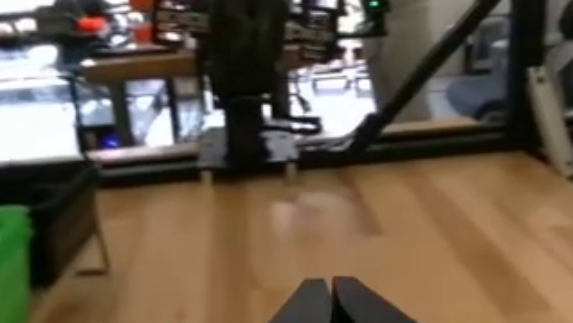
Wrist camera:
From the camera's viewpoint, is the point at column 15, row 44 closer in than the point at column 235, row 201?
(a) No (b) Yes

a

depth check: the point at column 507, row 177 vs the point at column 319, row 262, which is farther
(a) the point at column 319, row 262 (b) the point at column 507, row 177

b

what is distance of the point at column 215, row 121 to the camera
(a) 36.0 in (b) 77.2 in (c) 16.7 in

a

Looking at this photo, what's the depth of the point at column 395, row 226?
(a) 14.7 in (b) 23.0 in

b

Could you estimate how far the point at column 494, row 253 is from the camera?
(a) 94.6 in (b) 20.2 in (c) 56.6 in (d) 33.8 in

b

